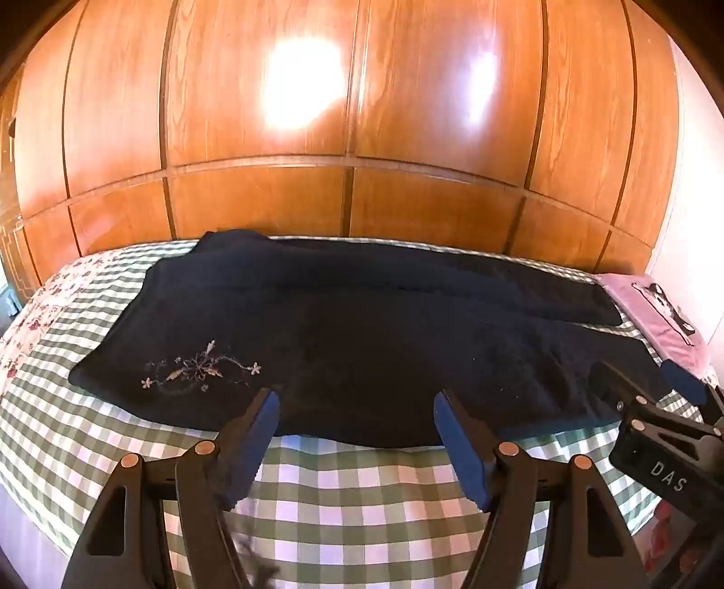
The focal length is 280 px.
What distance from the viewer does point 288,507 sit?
14.7 centimetres

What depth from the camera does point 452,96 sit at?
1.198ft

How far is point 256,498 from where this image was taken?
14.9 centimetres

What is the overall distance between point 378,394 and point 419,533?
11.8cm

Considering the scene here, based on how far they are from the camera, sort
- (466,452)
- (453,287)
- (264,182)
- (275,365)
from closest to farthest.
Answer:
(466,452) < (275,365) < (453,287) < (264,182)

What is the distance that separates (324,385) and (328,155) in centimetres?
39.6

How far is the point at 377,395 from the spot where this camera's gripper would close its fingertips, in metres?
0.099

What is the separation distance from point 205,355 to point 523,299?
15.53 inches

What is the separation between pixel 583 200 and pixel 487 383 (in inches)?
22.20

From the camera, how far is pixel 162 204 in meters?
0.440

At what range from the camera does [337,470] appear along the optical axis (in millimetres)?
175

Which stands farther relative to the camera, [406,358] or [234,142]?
[234,142]

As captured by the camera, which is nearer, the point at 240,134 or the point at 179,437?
the point at 179,437

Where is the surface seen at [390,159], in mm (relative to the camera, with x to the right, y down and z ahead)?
(58, -272, 441)

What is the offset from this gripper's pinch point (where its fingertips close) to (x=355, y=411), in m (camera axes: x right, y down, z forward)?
(-0.002, 0.043, 0.077)

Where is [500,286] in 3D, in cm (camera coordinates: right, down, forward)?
(19.2, -3.5, 33.9)

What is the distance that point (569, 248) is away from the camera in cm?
53.3

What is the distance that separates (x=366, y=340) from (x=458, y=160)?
393 mm

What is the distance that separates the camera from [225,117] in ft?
1.206

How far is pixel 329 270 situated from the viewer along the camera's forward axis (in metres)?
0.331

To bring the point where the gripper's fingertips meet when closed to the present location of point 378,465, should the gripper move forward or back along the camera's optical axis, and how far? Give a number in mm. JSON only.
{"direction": "forward", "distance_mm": 50}

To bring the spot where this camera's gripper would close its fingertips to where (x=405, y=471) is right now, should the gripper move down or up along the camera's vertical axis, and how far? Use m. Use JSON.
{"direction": "down", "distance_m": 0.082}

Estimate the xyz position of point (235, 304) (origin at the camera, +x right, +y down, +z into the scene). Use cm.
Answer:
(-15.1, -0.9, 31.7)

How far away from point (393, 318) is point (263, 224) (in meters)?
0.342

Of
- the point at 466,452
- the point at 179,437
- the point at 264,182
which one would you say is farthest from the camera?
the point at 264,182

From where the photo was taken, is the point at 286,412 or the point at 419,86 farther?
the point at 419,86

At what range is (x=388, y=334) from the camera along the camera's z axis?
0.920ft
